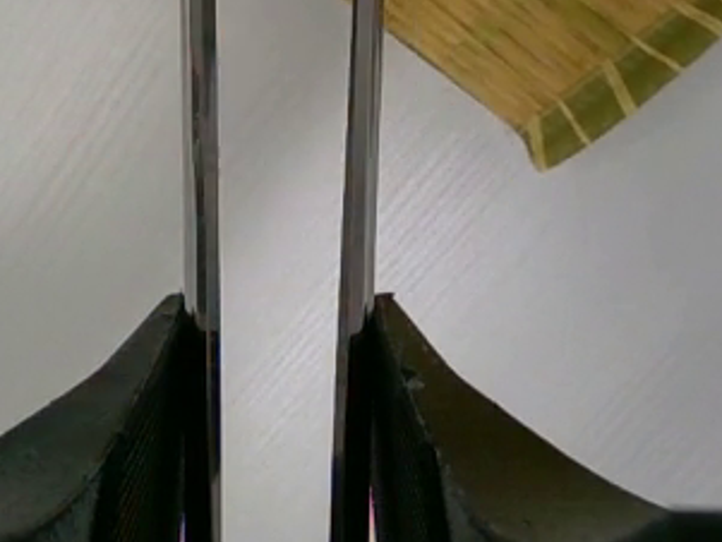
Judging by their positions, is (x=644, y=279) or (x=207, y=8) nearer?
(x=207, y=8)

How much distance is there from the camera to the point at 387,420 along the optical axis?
0.340ft

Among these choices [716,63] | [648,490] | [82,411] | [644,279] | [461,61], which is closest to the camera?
[82,411]

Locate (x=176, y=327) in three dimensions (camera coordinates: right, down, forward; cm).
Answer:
(-2.4, 0.7, 12.4)

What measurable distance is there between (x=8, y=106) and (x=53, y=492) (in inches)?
10.57

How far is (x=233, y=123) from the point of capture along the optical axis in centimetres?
31.8

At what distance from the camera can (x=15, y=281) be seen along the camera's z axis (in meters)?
0.333

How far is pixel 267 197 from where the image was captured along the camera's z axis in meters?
0.326

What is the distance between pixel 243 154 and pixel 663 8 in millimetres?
143

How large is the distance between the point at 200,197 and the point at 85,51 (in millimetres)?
64

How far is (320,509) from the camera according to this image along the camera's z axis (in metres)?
0.363

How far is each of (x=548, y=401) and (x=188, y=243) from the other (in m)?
0.142

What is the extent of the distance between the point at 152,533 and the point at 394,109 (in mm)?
248

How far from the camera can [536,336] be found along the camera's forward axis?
0.344 metres

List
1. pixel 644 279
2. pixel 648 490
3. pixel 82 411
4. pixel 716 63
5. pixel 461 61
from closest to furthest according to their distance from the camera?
pixel 82 411
pixel 461 61
pixel 716 63
pixel 644 279
pixel 648 490

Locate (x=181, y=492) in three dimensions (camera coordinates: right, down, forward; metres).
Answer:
(-0.020, 0.025, 0.107)

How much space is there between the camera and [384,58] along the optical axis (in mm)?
313

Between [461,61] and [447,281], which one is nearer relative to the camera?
[461,61]

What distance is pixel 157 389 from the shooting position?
0.102 metres

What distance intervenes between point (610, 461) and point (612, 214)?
0.309 ft

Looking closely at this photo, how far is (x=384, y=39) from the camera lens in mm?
310

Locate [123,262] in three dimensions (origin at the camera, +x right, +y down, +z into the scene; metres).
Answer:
(-0.085, -0.003, 0.332)

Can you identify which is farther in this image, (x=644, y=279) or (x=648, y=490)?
(x=648, y=490)
